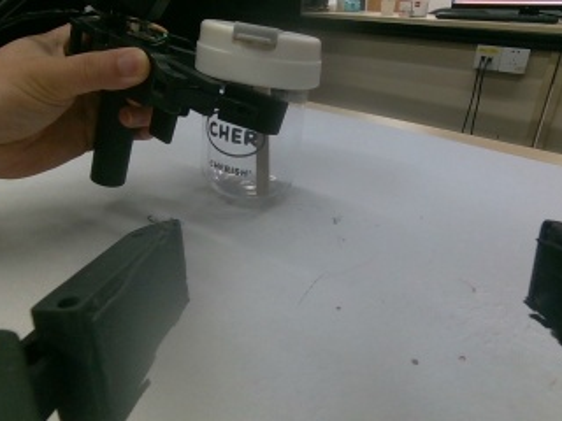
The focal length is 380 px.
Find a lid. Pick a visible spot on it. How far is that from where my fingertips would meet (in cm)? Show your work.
Where the fingertips would meet: pixel (352, 232), depth: about 11.2 cm
Lid: pixel (250, 55), depth: about 22.4 cm
Ahead = object depth - fingertip depth = 22.4 - 11.2 = 11.2 cm
Right of the fingertips: about -5.1 cm
Down from the fingertips: about -9.8 cm
Total distance = sqrt(ahead^2 + right^2 + down^2) = sqrt(11.2^2 + (-5.1)^2 + (-9.8)^2) = 15.7 cm
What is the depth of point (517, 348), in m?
0.18
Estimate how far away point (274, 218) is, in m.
0.28
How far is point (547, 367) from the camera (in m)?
0.17
